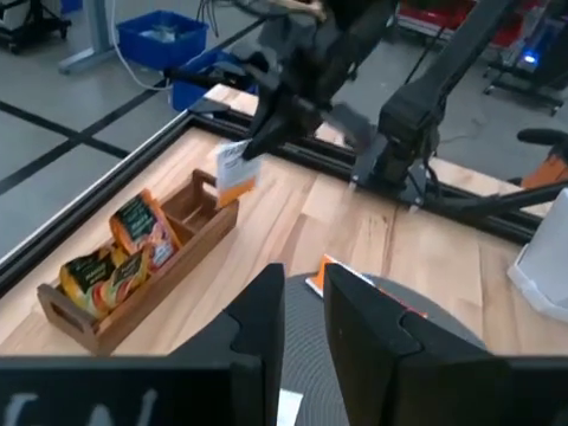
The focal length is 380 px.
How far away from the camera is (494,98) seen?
11.296 ft

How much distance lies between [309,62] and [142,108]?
7.184ft

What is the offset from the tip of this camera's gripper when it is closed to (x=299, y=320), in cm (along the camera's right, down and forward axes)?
(1.2, 10.5, 33.6)

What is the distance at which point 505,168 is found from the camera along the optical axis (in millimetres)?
2565

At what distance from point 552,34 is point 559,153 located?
2.068 m

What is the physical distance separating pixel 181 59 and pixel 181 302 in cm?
251.0

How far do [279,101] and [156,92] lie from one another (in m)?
2.315

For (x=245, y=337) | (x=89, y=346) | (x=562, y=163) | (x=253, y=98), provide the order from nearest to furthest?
(x=245, y=337) → (x=89, y=346) → (x=253, y=98) → (x=562, y=163)

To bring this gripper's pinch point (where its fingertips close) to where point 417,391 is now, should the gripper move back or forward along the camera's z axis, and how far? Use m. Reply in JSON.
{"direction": "back", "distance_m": 0.057}

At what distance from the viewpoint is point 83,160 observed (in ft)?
6.013

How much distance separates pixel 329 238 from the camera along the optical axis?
22.04 inches

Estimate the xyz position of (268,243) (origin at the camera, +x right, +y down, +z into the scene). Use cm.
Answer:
(-2.3, 4.2, 52.8)

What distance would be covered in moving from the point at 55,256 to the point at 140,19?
290.9 cm

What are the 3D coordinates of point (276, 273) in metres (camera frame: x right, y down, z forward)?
(-0.002, 0.015, 0.097)

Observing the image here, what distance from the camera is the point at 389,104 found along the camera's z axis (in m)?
0.575

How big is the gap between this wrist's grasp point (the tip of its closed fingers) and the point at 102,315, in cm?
31.5

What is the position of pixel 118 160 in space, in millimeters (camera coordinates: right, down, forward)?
(-826, -263, 1883)

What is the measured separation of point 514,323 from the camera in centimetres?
51.2

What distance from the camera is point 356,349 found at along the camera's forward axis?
76 mm

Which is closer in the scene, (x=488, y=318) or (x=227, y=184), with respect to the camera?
(x=227, y=184)

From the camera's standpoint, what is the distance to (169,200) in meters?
0.484

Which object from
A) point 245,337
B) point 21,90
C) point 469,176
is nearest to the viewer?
point 245,337

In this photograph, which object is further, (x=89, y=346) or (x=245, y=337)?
(x=89, y=346)

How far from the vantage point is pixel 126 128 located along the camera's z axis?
2.095m

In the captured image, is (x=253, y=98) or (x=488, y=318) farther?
(x=253, y=98)

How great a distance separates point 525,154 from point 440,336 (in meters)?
3.213

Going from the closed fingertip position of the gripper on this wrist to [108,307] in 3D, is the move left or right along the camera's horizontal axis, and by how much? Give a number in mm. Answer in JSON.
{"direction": "left", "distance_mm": 176}
